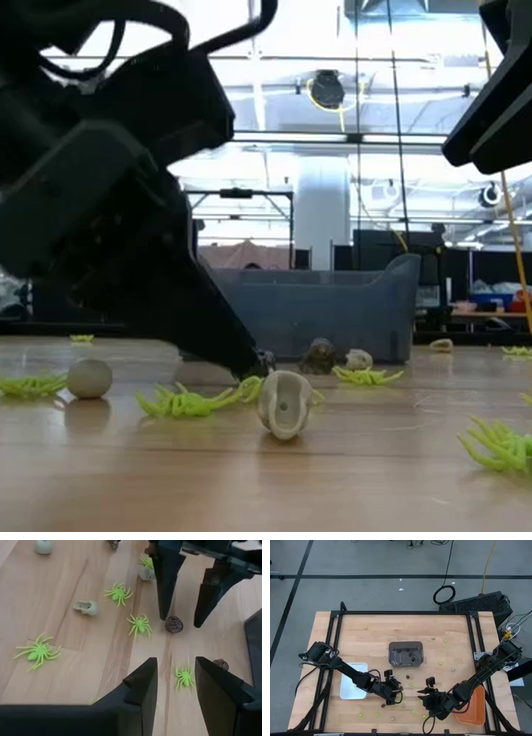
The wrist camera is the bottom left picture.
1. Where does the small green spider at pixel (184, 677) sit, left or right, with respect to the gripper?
Right
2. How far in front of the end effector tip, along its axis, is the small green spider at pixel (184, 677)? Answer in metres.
0.094 m
